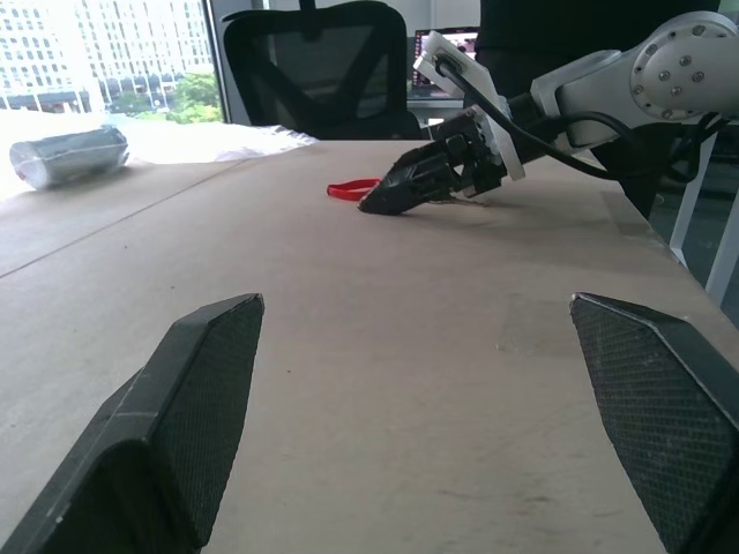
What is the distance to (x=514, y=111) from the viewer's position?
0.31m

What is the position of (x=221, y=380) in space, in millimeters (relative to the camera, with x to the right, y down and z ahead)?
(-25, 17, 76)

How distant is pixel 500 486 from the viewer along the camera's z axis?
12.6 cm

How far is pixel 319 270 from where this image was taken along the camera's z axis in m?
0.26

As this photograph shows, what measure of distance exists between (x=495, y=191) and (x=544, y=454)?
0.28m

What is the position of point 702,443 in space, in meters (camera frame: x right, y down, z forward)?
(0.046, 0.023, 0.061)

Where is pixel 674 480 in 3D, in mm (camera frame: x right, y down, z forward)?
(45, 30, 66)

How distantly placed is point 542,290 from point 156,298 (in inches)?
7.79

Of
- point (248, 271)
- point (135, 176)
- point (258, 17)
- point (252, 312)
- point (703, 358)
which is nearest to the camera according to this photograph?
point (703, 358)

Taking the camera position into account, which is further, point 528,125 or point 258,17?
point 258,17

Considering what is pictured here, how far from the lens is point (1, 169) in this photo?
18.53 inches

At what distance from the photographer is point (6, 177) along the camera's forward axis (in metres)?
0.47

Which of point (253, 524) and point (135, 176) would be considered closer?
point (253, 524)

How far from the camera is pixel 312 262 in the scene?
26.8 centimetres

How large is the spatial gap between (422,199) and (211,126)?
48.0 centimetres

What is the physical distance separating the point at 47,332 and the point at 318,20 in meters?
1.01

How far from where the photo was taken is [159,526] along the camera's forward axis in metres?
0.06

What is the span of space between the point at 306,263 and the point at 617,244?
0.19 m

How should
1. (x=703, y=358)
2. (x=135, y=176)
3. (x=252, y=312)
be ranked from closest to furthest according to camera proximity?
1. (x=703, y=358)
2. (x=252, y=312)
3. (x=135, y=176)

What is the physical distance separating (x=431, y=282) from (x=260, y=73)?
0.97 meters

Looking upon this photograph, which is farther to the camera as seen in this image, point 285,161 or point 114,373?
point 285,161

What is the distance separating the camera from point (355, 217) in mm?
335

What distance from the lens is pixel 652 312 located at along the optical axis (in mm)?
79
